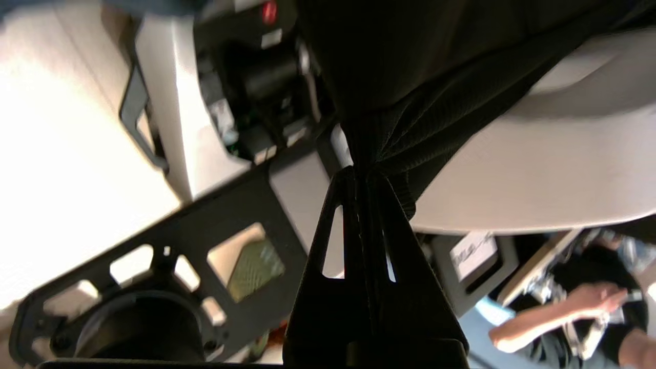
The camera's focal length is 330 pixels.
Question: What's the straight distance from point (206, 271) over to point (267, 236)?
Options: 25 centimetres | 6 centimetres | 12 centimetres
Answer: 6 centimetres

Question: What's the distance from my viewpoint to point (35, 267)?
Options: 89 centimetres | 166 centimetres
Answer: 89 centimetres

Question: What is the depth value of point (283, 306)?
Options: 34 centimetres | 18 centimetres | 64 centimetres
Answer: 34 centimetres

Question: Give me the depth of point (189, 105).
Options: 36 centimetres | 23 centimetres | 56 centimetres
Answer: 56 centimetres

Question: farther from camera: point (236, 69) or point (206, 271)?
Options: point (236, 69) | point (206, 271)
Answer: point (236, 69)

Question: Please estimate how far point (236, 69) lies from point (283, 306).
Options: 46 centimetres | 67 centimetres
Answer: 46 centimetres

